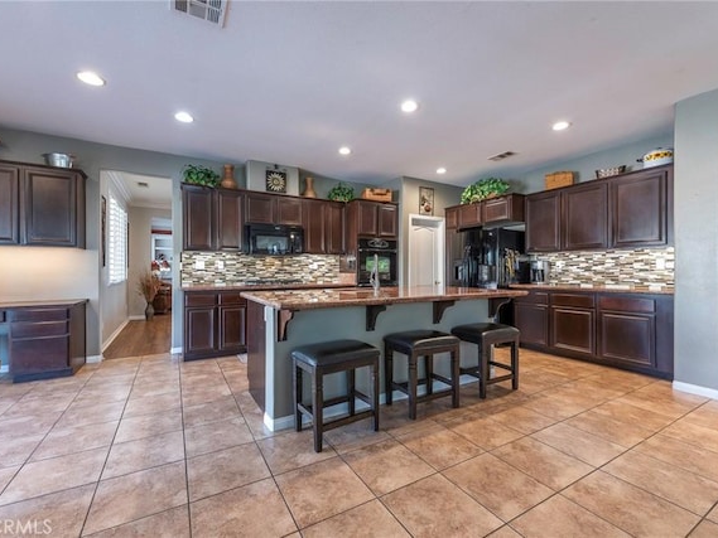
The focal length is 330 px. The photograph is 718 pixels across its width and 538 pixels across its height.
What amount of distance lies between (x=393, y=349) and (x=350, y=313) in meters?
0.46

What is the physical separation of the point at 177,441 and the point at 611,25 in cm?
391

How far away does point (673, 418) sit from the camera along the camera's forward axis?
260cm

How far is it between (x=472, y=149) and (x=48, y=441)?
5010 millimetres

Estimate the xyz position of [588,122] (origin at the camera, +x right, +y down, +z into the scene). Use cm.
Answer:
(243, -156, 362)

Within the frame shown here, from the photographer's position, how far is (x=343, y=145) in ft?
13.7

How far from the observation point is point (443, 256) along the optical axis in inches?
245

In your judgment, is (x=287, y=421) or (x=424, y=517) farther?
(x=287, y=421)

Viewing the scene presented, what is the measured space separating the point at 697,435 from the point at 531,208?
333cm

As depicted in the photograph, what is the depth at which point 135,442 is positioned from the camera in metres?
2.11

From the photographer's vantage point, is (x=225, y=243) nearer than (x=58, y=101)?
No

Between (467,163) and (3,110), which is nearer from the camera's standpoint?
(3,110)

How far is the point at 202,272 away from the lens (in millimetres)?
4656

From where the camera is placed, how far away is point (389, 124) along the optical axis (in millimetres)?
3578

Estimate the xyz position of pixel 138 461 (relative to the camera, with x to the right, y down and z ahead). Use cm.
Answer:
(-132, 115, 190)

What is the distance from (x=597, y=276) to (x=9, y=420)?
638 centimetres

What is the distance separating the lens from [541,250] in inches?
191

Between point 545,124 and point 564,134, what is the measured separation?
47 cm

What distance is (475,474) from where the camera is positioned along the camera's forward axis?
73.3 inches

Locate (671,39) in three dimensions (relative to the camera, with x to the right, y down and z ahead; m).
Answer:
(2.11, -1.55, 2.33)

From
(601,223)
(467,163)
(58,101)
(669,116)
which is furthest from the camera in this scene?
(467,163)

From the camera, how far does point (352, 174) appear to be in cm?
552

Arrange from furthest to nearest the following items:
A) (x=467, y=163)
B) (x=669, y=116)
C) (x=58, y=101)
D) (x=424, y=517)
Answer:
(x=467, y=163)
(x=669, y=116)
(x=58, y=101)
(x=424, y=517)
